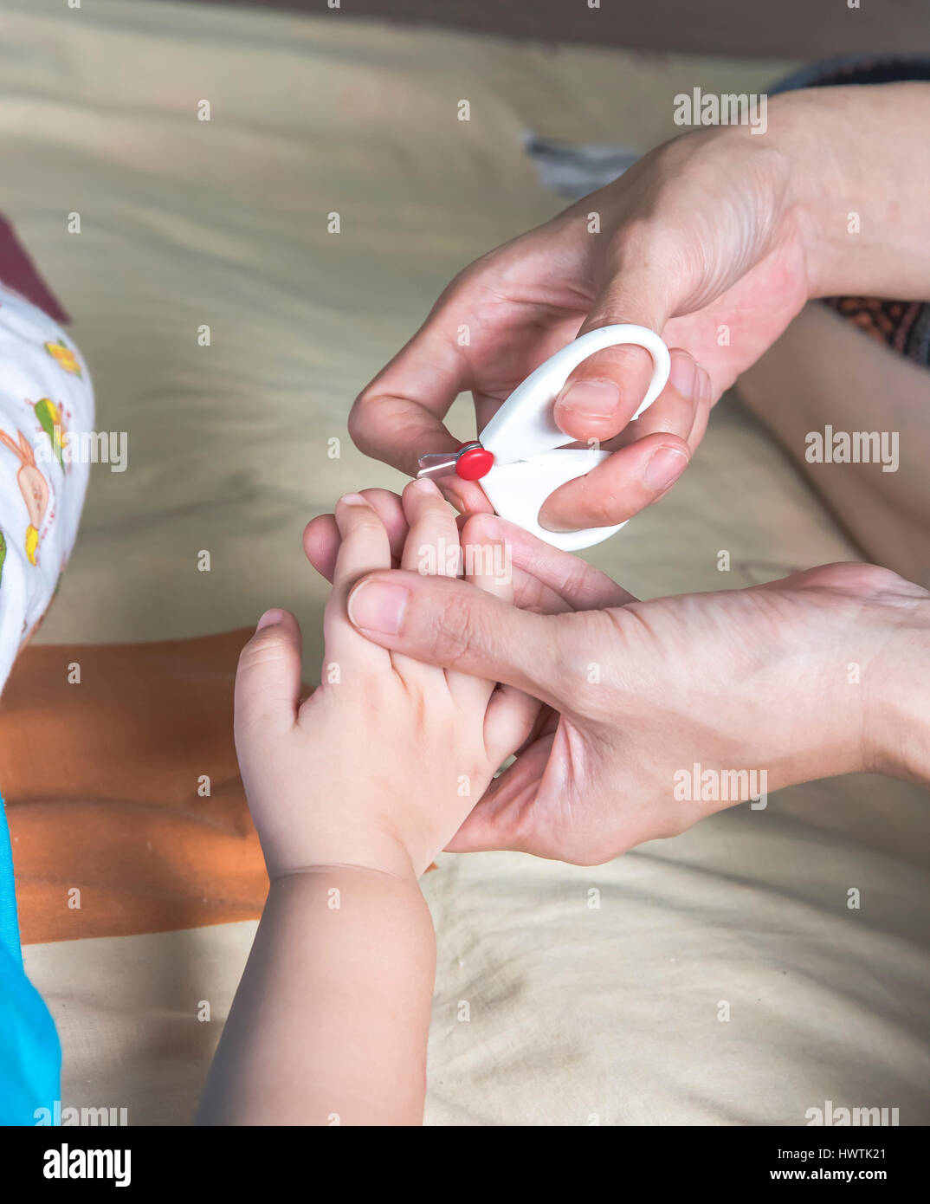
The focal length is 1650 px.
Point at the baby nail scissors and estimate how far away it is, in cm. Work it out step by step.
Pixel: (538, 440)
Edges: (490, 500), (642, 326)
Apparent size = √((642 - 490)² + (500 - 326)²) = 231 px
Real size ≈ 6.2 cm
Distance = focal length × real size / apparent size = 1650 × 6.2 / 231 = 44.3 cm
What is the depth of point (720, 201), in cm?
50.0
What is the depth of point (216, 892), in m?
0.45
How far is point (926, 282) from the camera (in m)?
0.58
